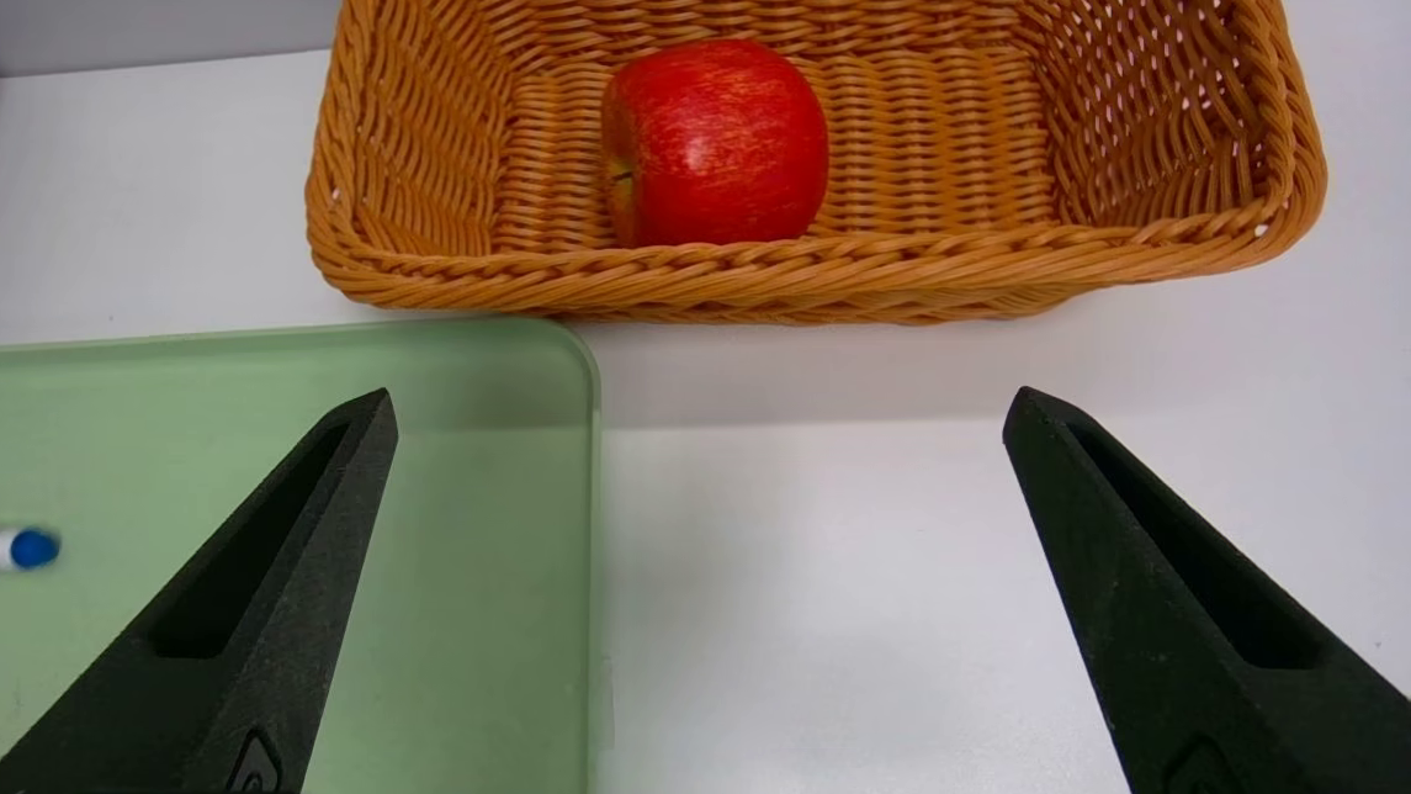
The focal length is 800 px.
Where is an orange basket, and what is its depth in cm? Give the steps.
Position in the image: (818, 265)
Endpoints: (312, 162), (1325, 162)
Size in pixels = 1325 − 312 = 1013 px
Physical size ≈ 29.6 cm
Depth = focal length × physical size / size in pixels = 800 × 29.6 / 1013 = 23.4 cm
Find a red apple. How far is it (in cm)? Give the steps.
Position in the image: (716, 143)
Endpoints: (603, 145), (827, 139)
Size in pixels = √((827 − 603)² + (145 − 139)²) = 224 px
Physical size ≈ 7.5 cm
Depth = focal length × physical size / size in pixels = 800 × 7.5 / 224 = 26.8 cm
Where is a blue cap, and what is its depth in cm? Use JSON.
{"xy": [35, 548], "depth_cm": 31.2}
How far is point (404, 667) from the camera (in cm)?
28.5
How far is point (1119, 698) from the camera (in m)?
0.087
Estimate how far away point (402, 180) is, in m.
0.288
